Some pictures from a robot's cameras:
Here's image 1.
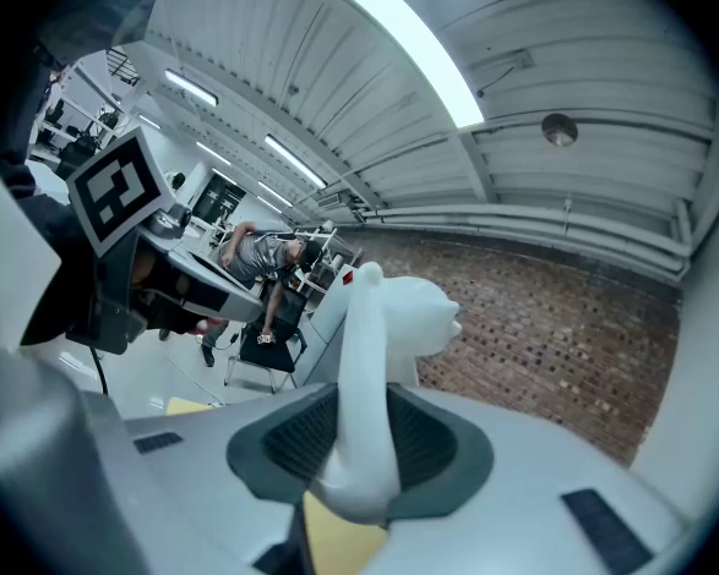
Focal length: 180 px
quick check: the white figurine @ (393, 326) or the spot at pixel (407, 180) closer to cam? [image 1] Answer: the white figurine @ (393, 326)
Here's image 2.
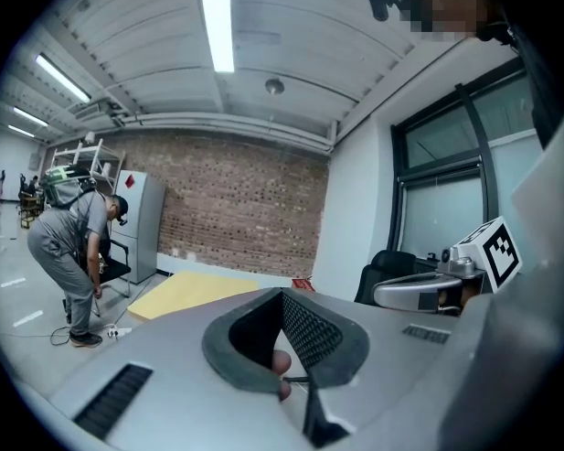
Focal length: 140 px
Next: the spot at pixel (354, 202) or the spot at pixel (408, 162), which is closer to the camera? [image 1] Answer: the spot at pixel (408, 162)
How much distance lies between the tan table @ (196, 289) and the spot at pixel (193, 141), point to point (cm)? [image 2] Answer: 221.9cm
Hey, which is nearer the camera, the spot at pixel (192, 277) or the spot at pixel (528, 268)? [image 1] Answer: the spot at pixel (192, 277)
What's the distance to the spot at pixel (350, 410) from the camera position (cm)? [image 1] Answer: 8.5cm
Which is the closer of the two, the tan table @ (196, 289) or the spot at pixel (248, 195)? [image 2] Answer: the tan table @ (196, 289)
